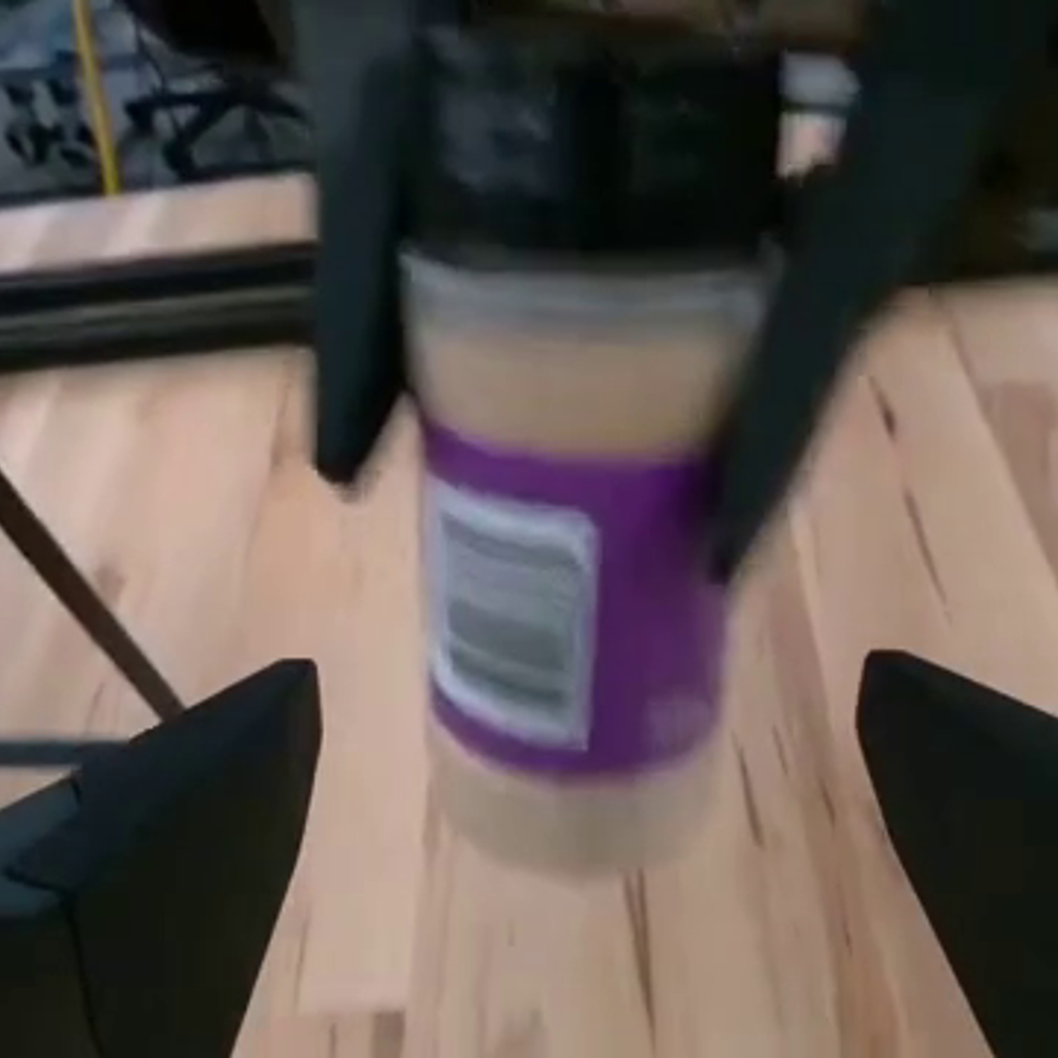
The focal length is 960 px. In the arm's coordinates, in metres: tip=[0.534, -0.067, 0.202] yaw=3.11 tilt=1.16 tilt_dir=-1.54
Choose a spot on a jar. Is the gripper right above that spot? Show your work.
Jar: pixel (551, 592)
Where the gripper would land: (621, 864)
Offset right in the picture ≈ -0.005 m
Offset up in the picture ≈ 0.017 m
Picture right, in the arm's axes = (cos(yaw), sin(yaw)) = (cos(3.11), sin(3.11)) = (-1.000, 0.032)
Picture up, in the arm's axes = (-sin(yaw), cos(yaw)) = (-0.032, -1.000)
Move = offset right * picture right + offset up * picture up = -0.005 * (-1.000, 0.032) + 0.017 * (-0.032, -1.000) = (0.004, -0.017) m
Target = tip + move = (0.534, -0.067) + (0.004, -0.017) = (0.538, -0.084) m
Length of the move = sqrt(0.004^2 + (-0.017)^2) = 0.017 m
Lined up (within 0.02 m)? 0.017 < 0.02, so yes
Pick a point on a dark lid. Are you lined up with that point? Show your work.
Dark lid: pixel (580, 163)
Where the gripper would land: (621, 864)
Offset right in the picture ≈ 0.004 m
Offset up in the picture ≈ 0.032 m
Picture right, in the arm's axes = (cos(yaw), sin(yaw)) = (cos(3.11), sin(3.11)) = (-1.000, 0.032)
Picture up, in the arm's axes = (-sin(yaw), cos(yaw)) = (-0.032, -1.000)
Move = offset right * picture right + offset up * picture up = 0.004 * (-1.000, 0.032) + 0.032 * (-0.032, -1.000) = (-0.005, -0.032) m
Target = tip + move = (0.534, -0.067) + (-0.005, -0.032) = (0.529, -0.099) m
Length of the move = sqrt((-0.005)^2 + (-0.032)^2) = 0.032 m
Lined up (within 0.02 m)? 0.032 >= 0.02, so no
